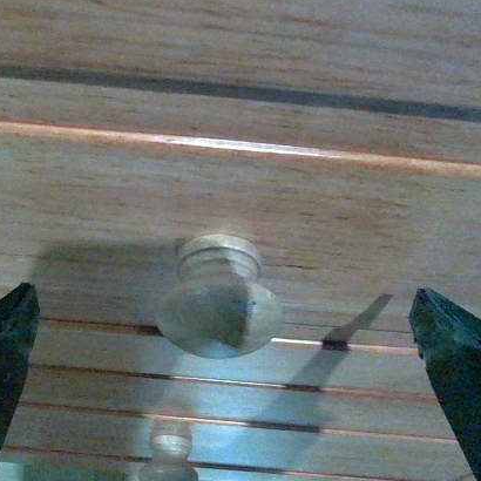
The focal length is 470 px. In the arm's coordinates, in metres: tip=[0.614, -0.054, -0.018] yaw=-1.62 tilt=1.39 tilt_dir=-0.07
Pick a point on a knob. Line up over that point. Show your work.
Knob: pixel (219, 306)
Where the gripper would land: (222, 304)
Error right in the picture ≈ -0.003 m
Error up in the picture ≈ -0.009 m
Picture right, in the arm's axes = (cos(yaw), sin(yaw)) = (cos(-1.62), sin(-1.62)) = (-0.049, -0.999)
Picture up, in the arm's axes = (-sin(yaw), cos(yaw)) = (0.999, -0.049)
Move = error right * picture right + error up * picture up = -0.003 * (-0.049, -0.999) + (-0.009) * (0.999, -0.049) = (-0.009, 0.003) m
Goal = tip + move = (0.614, -0.054) + (-0.009, 0.003) = (0.605, -0.051) m
Length of the move = sqrt((-0.009)^2 + 0.003^2) = 0.009 m
Lined up before the move (within 0.02 m)? 0.009 < 0.02, so yes
